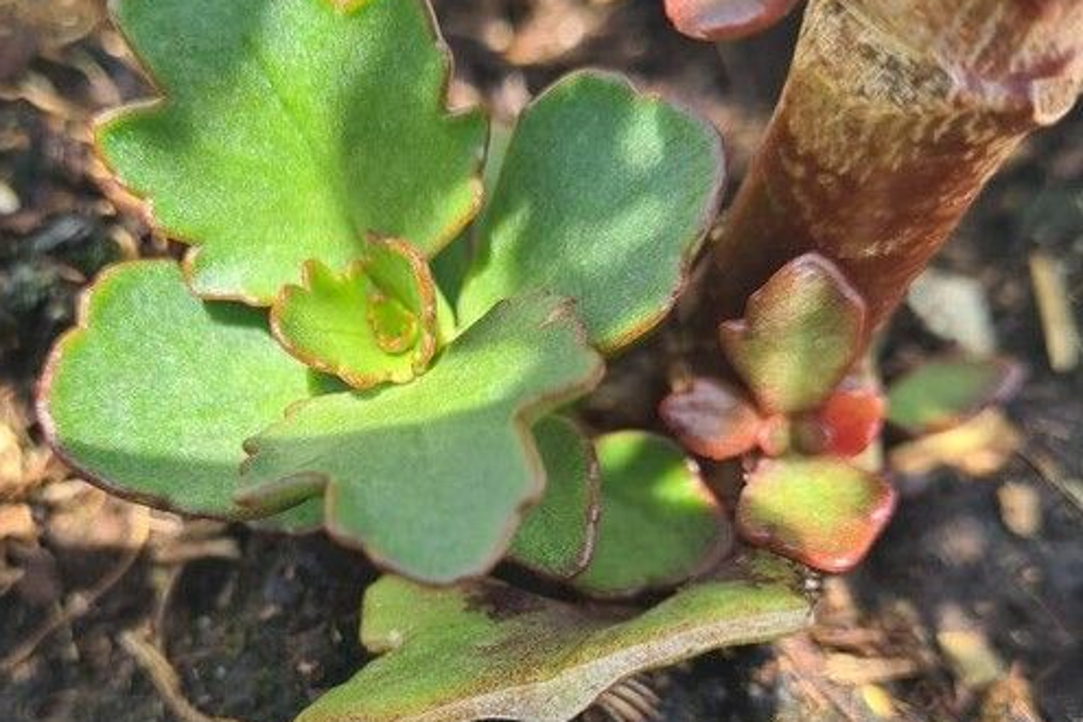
### How far off is the reddish leaf cluster at (795,418) from the small reddish leaf at (362,316)?
(A) 1.5 in
(B) 0.4 in
(C) 0.8 in
(D) 3.2 in
A

### Measure the leaf rosette at (362,265) to the sunlit leaf at (519,655), straight line.
(A) 0.7 in
(B) 6.8 in
(C) 1.5 in
(D) 3.2 in
C

### Quick sanity check: the leaf rosette more than 4 in out from the camera?
(A) Yes
(B) No
A

### Say which is nearer to the lens: the wood chip at (1055,311) or the sunlit leaf at (519,655).
(A) the sunlit leaf
(B) the wood chip
A

### At what distance from the camera does the small reddish leaf at (362,316) appear?
(A) 3.7 in
(B) 7.5 in
(C) 1.9 in
B

### depth of the reddish leaf cluster at (795,418)
(A) 16.3 in
(B) 35.0 in
(C) 3.5 in
(D) 7.6 in
D

### What depth does the camera see point (906,674) at?
(A) 3.6 in
(B) 7.9 in
B

### Work out how far point (941,189) is from the wood chip at (1055,311).
(A) 9.3 in
(B) 3.6 in
(C) 5.8 in
(D) 2.2 in
D

